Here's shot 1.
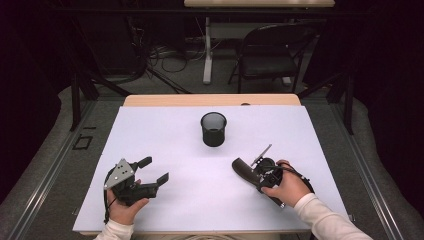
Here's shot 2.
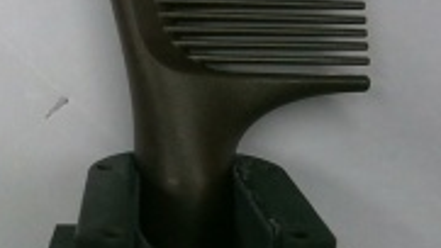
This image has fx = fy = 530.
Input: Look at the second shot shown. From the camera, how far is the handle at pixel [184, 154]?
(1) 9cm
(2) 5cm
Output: (1) 9cm
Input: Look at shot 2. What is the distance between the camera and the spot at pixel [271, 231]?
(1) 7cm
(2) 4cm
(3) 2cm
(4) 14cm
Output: (1) 7cm
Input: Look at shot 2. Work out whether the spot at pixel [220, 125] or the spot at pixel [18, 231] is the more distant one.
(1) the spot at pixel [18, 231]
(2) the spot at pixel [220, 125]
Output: (1) the spot at pixel [18, 231]
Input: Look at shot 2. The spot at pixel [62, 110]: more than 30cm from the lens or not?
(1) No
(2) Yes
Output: (1) No
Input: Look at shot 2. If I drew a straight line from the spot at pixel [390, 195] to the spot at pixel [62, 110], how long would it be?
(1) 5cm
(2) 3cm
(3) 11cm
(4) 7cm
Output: (4) 7cm
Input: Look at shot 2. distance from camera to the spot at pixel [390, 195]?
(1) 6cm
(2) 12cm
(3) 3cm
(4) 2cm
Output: (2) 12cm
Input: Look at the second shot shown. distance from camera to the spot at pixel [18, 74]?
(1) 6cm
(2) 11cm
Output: (2) 11cm
